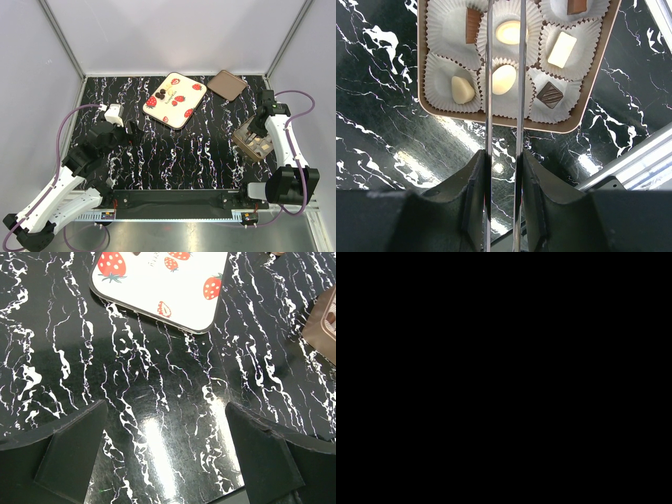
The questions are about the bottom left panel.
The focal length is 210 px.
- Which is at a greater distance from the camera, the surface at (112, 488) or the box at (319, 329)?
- The more distant is the box at (319, 329).
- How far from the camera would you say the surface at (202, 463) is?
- Depth: 38.2 centimeters.
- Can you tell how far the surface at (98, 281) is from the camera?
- Approximately 40.7 centimeters.
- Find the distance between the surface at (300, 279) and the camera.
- Depth: 57.3 centimeters.
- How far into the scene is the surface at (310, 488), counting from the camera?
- The camera is 6.3 centimeters from the surface at (310, 488).
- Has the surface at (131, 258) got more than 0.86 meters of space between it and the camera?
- No.
